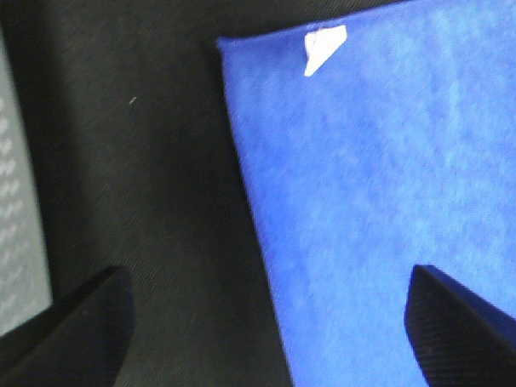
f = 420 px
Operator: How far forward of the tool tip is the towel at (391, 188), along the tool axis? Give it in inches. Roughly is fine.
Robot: Estimated 6 inches.
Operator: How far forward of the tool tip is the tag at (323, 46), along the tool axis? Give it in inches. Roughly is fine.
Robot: Estimated 7 inches.
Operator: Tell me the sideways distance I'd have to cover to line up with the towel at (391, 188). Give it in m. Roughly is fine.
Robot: 0.08 metres to the right, approximately.
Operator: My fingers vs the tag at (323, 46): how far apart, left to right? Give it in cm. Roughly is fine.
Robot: From here, 4 centimetres to the right.
